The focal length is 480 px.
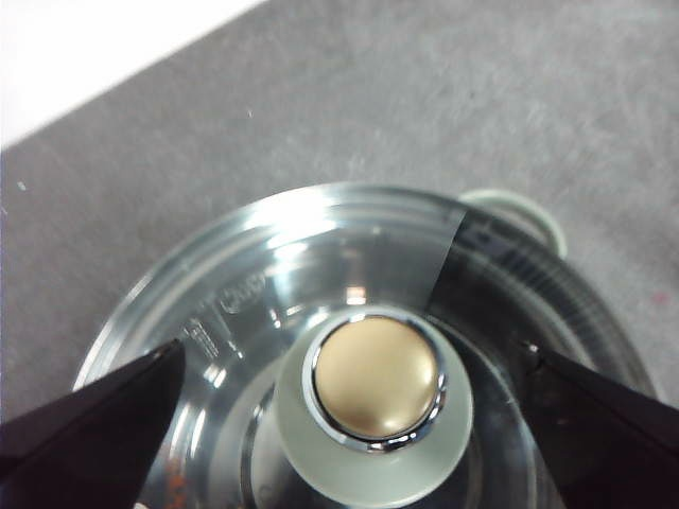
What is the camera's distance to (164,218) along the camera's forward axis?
41.9cm

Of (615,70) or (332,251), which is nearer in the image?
(332,251)

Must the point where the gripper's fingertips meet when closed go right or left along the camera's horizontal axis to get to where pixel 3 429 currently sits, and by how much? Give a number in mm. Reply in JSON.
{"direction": "left", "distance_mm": 60}

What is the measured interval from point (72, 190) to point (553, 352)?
0.446 meters

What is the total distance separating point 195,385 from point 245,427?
0.051 m

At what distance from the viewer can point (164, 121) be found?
480 mm

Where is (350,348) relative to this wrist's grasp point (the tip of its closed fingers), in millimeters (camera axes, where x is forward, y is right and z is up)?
(25, 1, -4)

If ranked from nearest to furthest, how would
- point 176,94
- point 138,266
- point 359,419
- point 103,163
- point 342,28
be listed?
point 359,419 → point 138,266 → point 103,163 → point 176,94 → point 342,28

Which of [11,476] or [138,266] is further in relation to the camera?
[138,266]

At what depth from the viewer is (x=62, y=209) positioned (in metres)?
0.429

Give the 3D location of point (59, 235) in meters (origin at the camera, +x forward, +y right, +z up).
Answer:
(0.414, -0.246, 0.017)

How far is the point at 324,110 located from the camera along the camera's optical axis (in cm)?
48.5

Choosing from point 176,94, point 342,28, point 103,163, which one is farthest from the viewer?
point 342,28

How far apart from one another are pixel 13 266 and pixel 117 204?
95mm

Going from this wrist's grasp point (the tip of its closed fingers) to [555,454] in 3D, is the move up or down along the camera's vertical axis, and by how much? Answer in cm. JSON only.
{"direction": "down", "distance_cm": 1.9}

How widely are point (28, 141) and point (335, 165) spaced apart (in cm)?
30.2

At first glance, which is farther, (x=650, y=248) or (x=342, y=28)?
(x=342, y=28)

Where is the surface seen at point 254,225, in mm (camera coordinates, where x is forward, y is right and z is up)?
(247, -48, 15)

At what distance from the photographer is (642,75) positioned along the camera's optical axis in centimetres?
50.5

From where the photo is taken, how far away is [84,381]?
0.207 m

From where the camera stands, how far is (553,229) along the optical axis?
0.869ft

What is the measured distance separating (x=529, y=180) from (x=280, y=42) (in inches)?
12.29

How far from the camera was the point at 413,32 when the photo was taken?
54.9 cm

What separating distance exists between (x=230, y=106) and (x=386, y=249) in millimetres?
305

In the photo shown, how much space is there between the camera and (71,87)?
480 mm

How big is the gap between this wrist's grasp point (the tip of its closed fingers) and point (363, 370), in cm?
2.4

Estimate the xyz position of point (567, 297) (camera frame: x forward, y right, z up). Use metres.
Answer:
(0.230, 0.104, -0.020)
